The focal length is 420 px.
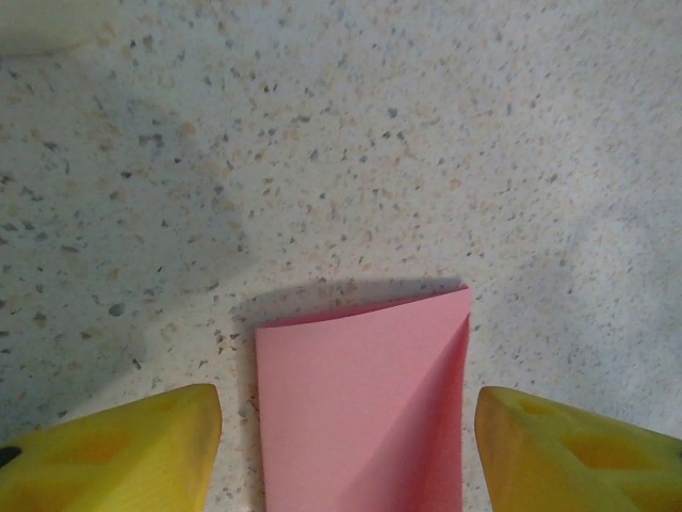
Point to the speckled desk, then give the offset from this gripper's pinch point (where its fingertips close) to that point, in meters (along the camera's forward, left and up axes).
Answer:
[426, 128], offset (0.068, -0.032, 0.083)

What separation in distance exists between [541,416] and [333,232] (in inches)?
3.25

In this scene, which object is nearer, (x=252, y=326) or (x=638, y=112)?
(x=252, y=326)

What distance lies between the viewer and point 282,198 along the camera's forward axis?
0.127 meters

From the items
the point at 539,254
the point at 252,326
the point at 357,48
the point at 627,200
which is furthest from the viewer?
the point at 627,200

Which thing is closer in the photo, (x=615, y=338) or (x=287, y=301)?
(x=287, y=301)

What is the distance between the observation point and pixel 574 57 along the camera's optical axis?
22.3 centimetres

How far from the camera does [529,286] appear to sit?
0.655 ft

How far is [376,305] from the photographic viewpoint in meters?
0.146

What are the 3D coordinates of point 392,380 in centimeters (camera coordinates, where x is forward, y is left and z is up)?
(14.8, -1.9, -4.5)

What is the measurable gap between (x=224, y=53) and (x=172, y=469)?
105 mm

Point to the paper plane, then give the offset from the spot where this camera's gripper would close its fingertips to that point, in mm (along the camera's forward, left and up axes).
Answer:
(362,416), offset (50, -6, -21)

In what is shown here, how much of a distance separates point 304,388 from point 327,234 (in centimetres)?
5.0

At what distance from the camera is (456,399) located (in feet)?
0.531

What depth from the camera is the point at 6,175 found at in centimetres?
9.0

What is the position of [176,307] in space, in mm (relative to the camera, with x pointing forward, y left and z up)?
(110, 44, -14)

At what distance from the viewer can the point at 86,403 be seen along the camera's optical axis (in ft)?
0.324

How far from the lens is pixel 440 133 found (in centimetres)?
16.5

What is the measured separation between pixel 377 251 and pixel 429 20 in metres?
0.094
